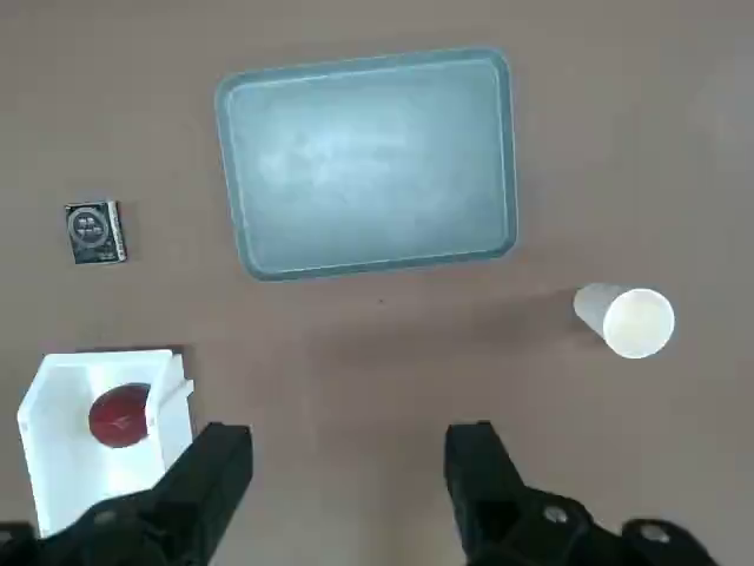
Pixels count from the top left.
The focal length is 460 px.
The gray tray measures 25.0 centimeters across.
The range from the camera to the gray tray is 55.8 centimeters.
